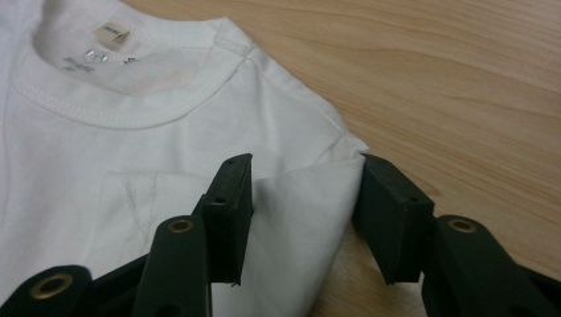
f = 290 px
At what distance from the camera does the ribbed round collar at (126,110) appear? 0.116 m
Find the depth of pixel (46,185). 0.100 m
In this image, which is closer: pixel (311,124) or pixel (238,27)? Pixel (311,124)
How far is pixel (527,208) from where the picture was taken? 0.107 m
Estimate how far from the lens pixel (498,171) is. 0.113 m
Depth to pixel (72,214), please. 0.096 m
